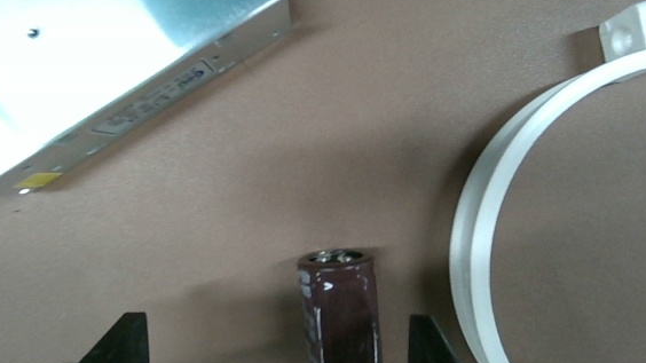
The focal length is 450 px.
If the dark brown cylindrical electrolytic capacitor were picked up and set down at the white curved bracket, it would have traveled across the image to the right.
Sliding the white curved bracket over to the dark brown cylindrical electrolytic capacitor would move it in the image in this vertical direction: down.
